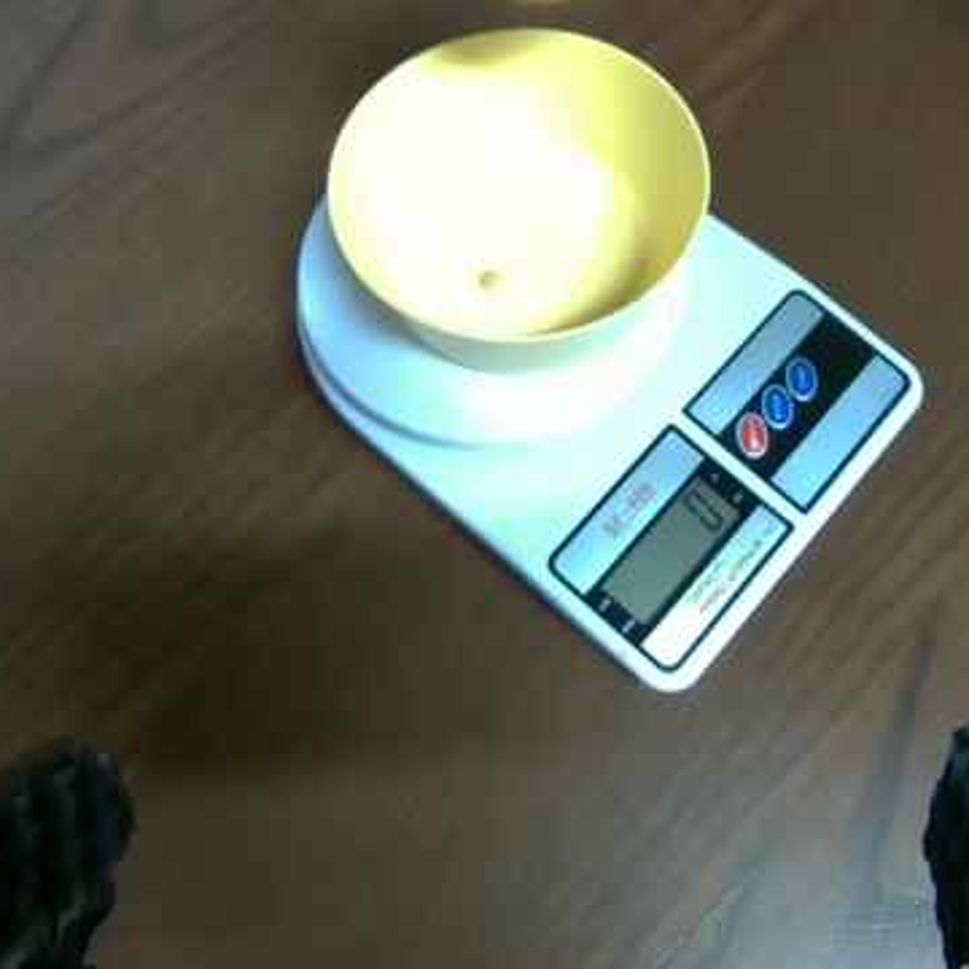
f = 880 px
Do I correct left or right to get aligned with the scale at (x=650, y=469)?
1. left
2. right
2. right

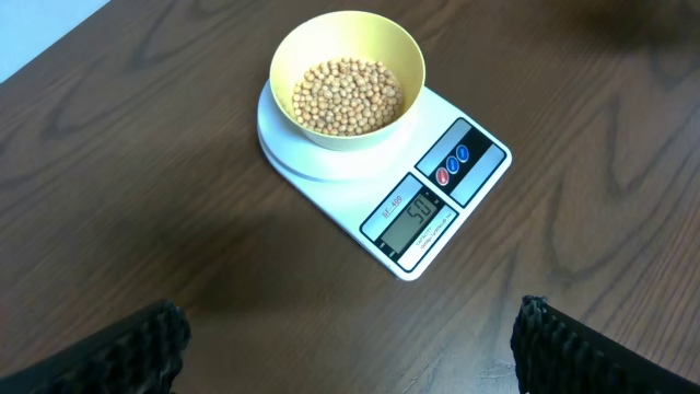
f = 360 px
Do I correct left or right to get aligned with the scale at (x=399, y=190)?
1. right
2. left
1. right

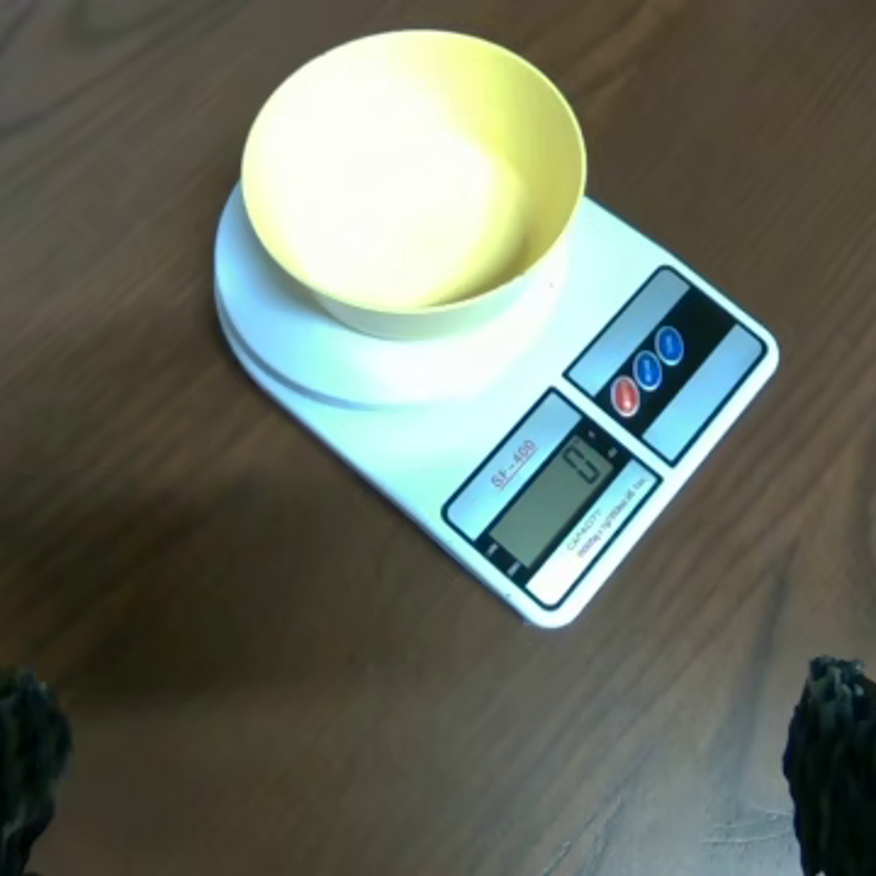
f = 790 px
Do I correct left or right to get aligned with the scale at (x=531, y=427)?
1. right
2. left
1. right

